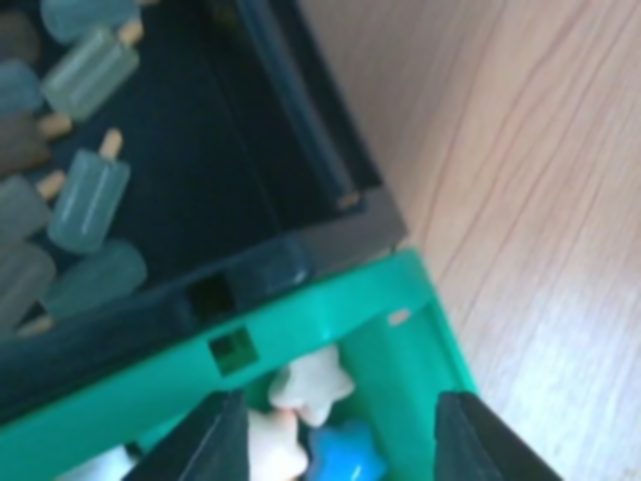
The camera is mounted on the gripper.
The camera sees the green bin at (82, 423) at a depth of 3.7 inches.
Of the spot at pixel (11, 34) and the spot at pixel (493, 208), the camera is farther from the spot at pixel (493, 208).
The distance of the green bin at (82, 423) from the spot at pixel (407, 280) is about 2.5 inches.
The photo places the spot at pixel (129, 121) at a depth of 7.0 inches.
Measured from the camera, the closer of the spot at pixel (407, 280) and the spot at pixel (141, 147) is the spot at pixel (407, 280).
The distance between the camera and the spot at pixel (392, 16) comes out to 8.0 inches.
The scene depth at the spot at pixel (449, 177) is 7.8 inches.
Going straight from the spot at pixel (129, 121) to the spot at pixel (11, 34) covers 1.6 inches.
